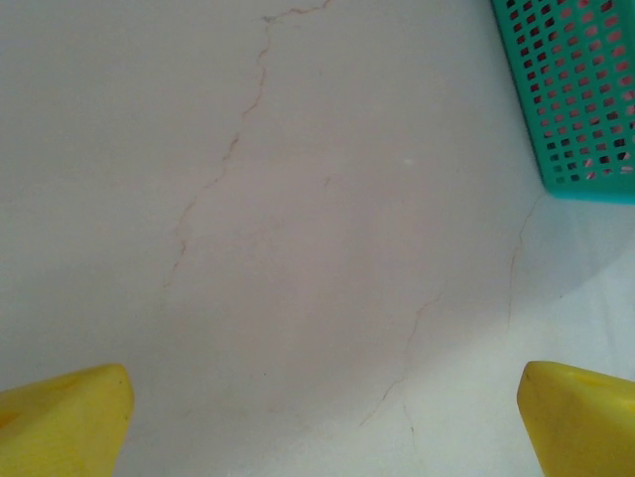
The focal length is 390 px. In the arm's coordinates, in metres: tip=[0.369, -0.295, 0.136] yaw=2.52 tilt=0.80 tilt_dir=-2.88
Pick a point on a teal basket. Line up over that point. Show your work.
Teal basket: pixel (570, 49)
Where the gripper would land: (196, 340)
Offset right in the picture ~ 0.261 m
Offset up in the picture ~ 0.206 m
Picture right, in the arm's axes = (cos(yaw), sin(yaw)) = (cos(2.52), sin(2.52)) = (-0.813, 0.582)
Picture up, in the arm's axes = (-sin(yaw), cos(yaw)) = (-0.582, -0.813)
Move = offset right * picture right + offset up * picture up = 0.261 * (-0.813, 0.582) + 0.206 * (-0.582, -0.813) = (-0.332, -0.016) m
New position = tip + move = (0.369, -0.295) + (-0.332, -0.016) = (0.037, -0.311) m
Length of the move = sqrt((-0.332)**2 + (-0.016)**2) = 0.332 m
Lined up before the move (within 0.02 m)? 0.332 >= 0.02, so no
